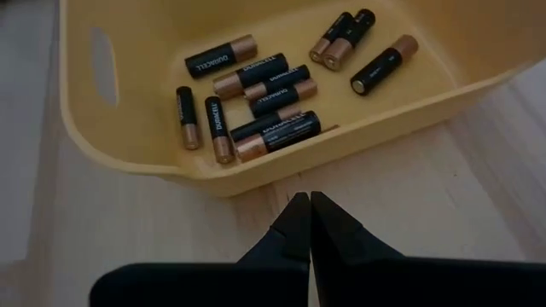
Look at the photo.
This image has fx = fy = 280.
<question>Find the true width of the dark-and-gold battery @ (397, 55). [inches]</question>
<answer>0.5 in</answer>
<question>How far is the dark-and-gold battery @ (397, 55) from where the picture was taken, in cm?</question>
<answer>17.1 cm</answer>
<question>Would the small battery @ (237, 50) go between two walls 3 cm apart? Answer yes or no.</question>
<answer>Yes</answer>
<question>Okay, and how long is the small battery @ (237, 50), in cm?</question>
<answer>4.9 cm</answer>
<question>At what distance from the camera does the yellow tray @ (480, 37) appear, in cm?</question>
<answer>15.1 cm</answer>
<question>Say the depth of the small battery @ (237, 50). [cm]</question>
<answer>18.6 cm</answer>
